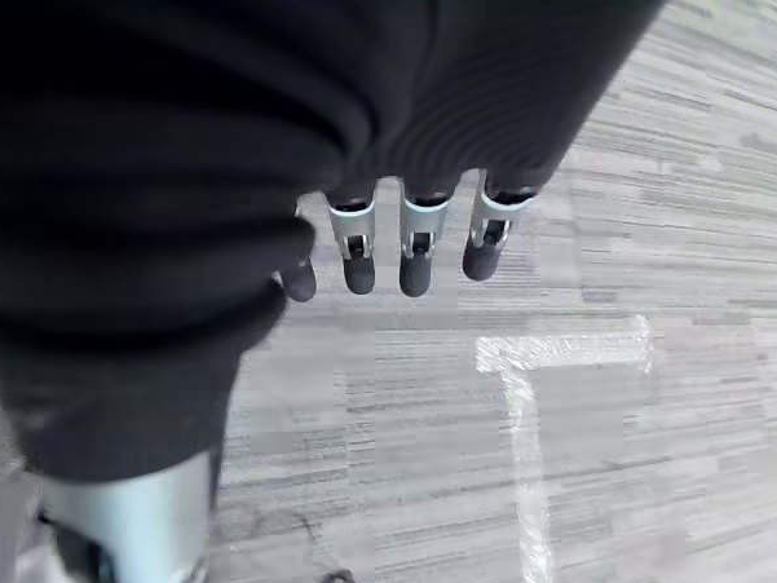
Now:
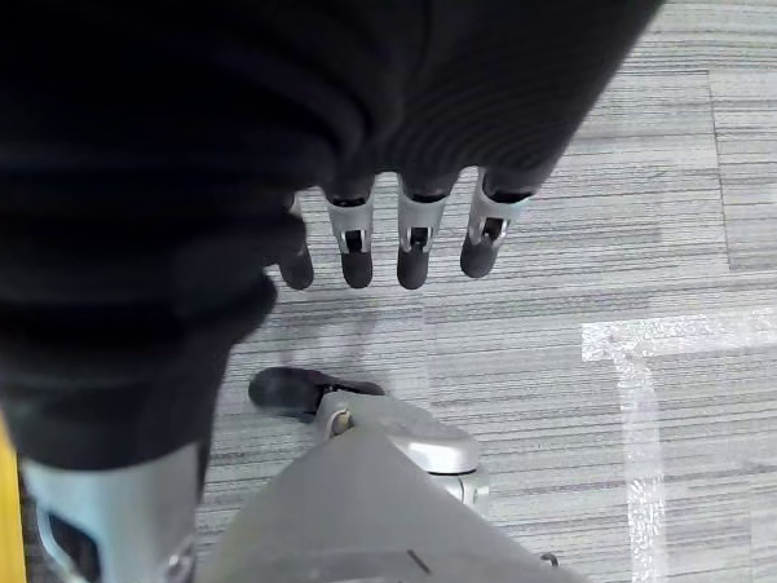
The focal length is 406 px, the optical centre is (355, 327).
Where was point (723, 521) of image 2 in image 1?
[591, 515]
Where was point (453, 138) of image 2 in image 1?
on the gripper
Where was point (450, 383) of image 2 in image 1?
[365, 389]
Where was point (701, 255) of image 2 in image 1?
[563, 287]
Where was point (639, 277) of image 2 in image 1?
[519, 301]
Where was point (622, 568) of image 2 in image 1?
[514, 564]
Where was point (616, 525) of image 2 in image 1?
[508, 523]
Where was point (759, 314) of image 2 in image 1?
[605, 338]
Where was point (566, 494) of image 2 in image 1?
[467, 496]
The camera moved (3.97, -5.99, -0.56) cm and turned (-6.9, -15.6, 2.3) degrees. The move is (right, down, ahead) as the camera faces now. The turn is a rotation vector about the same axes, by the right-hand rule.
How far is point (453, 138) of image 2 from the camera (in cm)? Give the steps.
In image 1: it moves with the camera, so can't triangulate
Depth by eye ≈ 8.0 cm
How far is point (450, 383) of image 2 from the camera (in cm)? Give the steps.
In image 1: (365, 389)
Lens distortion: small
Without the rotation = (365, 389) rotated by (6.9, 15.6, -2.3) degrees = (480, 338)
Disparity in y = 338 - 383 = -45 px
Pixels from centre = 338 - 327 = 11 px
Depth = (focal length · move down - pixels from centre · move ahead) / disparity = (406 · (-5.99) - 11 · (-0.56)) / (-45) = (-2431.94 - (-6.16)) / (-45) = -2425.78 / (-45) = 53.9 cm
